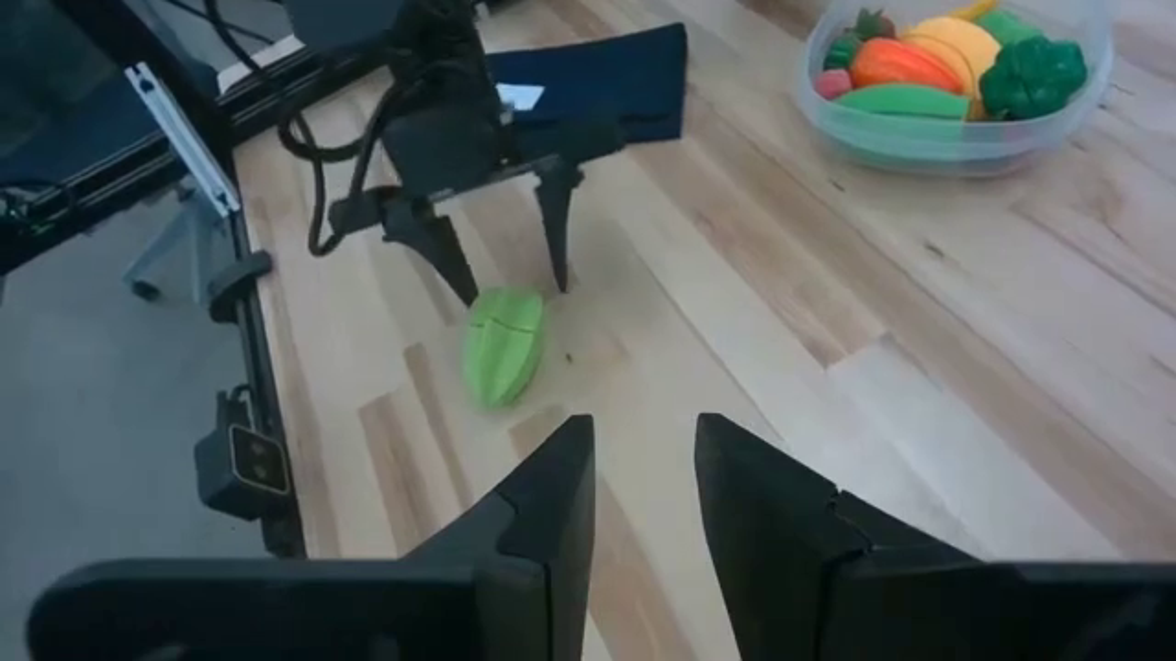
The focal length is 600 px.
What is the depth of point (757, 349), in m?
0.356
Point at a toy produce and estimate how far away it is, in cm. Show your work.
Location: (1035, 76)
Edges: (1022, 42), (1043, 114)
Apparent size = sqrt((1043 - 1022)^2 + (114 - 42)^2) = 75 px
Actual size: about 4.4 cm
Distance from the camera = focal length * actual size / apparent size = 600 * 4.4 / 75 = 35.2 cm
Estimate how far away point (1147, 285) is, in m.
0.317
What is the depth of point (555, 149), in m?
0.348
